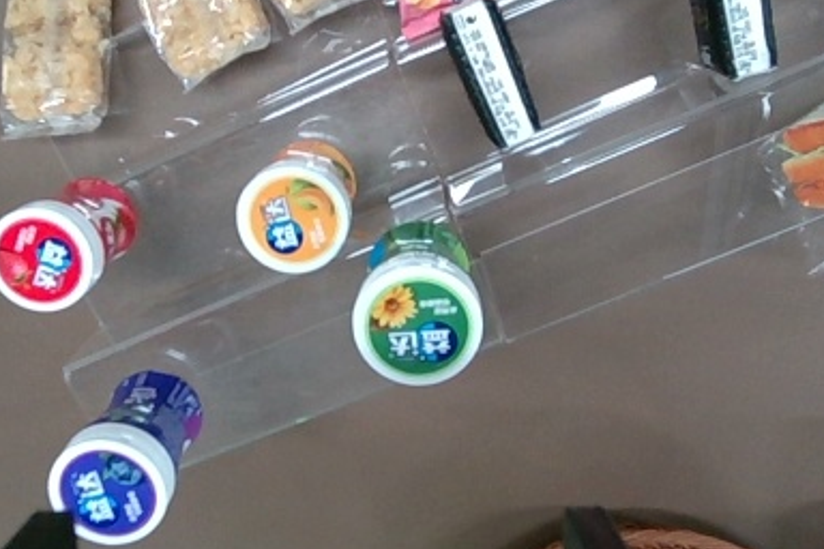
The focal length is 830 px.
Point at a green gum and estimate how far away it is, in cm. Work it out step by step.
Pixel: (419, 314)
Opposite edges: (355, 303), (481, 303)
Size in pixels = 481 − 355 = 126 px
Real size ≈ 5.3 cm
Distance = focal length × real size ÷ size in pixels = 830 × 5.3 ÷ 126 = 34.9 cm
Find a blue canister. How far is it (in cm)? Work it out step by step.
Pixel: (123, 468)
Opposite edges: (91, 422), (173, 494)
Size in pixels = √((173 − 91)² + (494 − 422)²) = 109 px
Real size ≈ 5.1 cm
Distance = focal length × real size ÷ size in pixels = 830 × 5.1 ÷ 109 = 38.8 cm
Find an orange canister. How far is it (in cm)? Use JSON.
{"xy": [297, 204], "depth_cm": 40.3}
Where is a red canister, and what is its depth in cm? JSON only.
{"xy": [50, 249], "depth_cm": 41.1}
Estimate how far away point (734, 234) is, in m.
0.561
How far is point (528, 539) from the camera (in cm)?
63.3
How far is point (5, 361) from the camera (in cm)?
61.6
